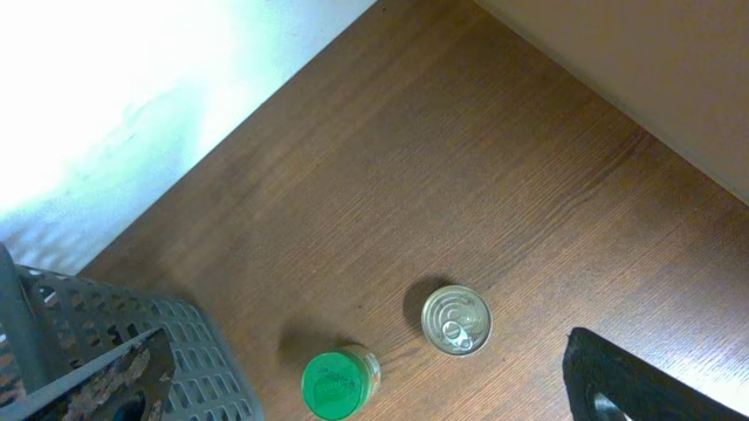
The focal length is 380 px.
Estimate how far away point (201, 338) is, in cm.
46.4
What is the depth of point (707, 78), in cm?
33.7
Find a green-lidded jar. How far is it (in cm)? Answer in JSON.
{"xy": [342, 375], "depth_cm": 37.9}
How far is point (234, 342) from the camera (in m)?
0.51
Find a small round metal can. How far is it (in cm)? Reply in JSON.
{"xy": [457, 315], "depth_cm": 41.7}
